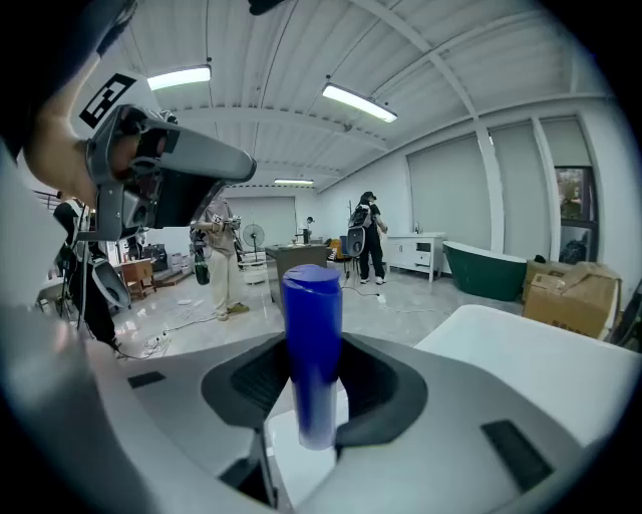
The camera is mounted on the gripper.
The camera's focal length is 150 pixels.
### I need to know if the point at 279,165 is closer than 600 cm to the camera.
Yes

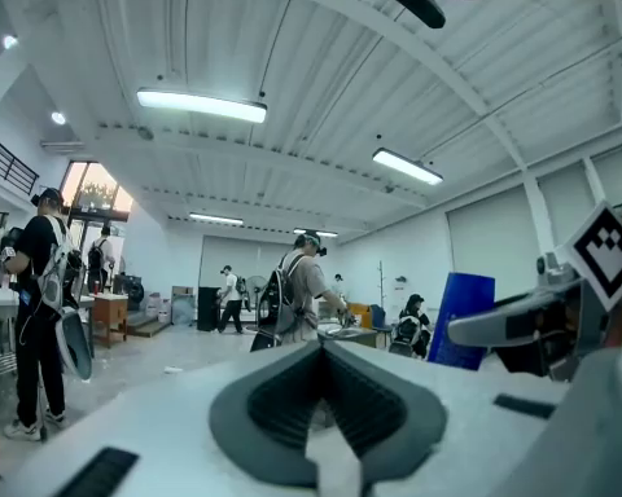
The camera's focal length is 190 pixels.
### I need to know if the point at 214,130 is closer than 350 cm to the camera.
Yes

